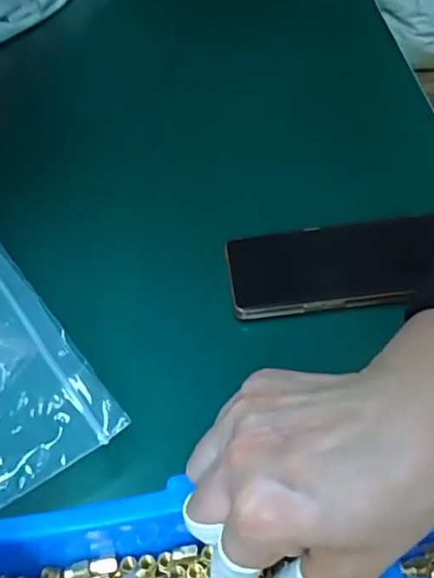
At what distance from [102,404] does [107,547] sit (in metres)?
0.079

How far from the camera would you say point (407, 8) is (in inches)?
72.20

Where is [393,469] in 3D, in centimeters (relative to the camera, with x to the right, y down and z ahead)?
(5.9, 6.1, 20.1)

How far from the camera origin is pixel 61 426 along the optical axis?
30.7cm

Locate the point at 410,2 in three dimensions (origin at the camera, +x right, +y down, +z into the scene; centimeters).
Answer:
(56.5, -83.7, 182.0)

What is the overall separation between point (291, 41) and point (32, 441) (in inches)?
28.42

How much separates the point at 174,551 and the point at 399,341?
13.9 centimetres

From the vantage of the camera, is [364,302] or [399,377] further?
[364,302]

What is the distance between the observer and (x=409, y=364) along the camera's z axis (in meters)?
0.217

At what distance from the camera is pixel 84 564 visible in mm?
262

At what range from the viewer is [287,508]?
0.645 feet

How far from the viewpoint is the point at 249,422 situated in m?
0.219

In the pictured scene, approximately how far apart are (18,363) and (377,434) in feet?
0.772

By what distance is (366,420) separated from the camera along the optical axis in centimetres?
20.9

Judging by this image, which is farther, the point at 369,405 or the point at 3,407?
the point at 3,407

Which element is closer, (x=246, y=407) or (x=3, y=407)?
(x=246, y=407)

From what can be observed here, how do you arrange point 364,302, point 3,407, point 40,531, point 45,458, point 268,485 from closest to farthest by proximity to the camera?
point 268,485, point 40,531, point 45,458, point 3,407, point 364,302

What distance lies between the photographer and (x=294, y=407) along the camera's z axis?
0.221 meters

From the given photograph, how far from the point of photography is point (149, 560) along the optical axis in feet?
0.879

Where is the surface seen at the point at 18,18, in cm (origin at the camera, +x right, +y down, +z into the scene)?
(-26.1, -35.5, 79.2)

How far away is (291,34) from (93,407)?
2.270 ft

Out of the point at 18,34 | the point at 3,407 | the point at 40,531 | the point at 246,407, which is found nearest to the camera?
the point at 246,407

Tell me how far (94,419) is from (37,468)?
1.50 inches
